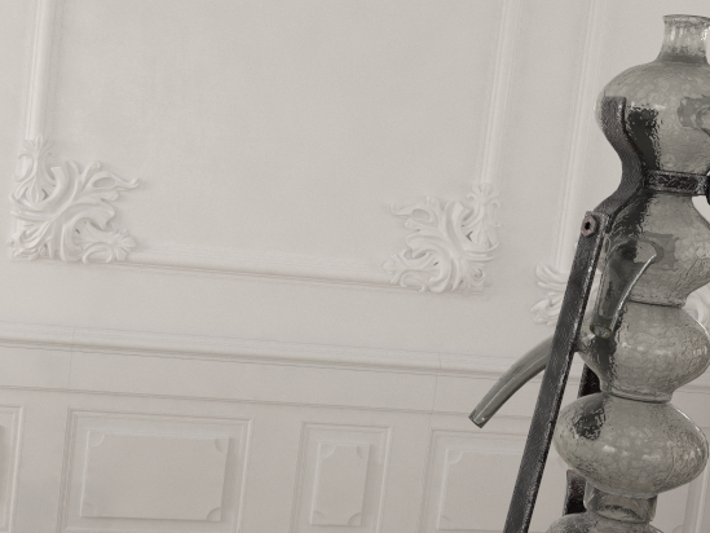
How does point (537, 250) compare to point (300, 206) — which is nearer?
point (300, 206)

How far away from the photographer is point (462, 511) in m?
3.81

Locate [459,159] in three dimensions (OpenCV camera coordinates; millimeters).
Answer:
(331, -340, 3670)

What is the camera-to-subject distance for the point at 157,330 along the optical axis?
3.46 metres

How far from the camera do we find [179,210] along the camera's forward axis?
3432mm

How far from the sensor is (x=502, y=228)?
374 cm

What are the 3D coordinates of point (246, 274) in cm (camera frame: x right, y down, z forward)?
(-34, 3, 351)

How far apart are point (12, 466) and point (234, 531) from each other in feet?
2.38

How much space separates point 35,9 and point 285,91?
778mm

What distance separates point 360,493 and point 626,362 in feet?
9.81

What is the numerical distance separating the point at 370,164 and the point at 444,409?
829 millimetres

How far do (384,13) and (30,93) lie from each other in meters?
1.11

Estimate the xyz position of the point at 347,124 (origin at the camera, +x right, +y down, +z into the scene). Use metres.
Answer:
(-0.03, -0.44, 3.55)

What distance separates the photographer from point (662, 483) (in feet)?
2.58

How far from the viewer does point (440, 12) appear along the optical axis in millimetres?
3590

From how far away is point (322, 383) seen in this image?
3.61 metres

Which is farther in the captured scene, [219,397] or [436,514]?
[436,514]

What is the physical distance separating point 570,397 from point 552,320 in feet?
0.90

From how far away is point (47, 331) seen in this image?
334 centimetres

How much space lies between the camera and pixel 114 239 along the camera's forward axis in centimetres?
335
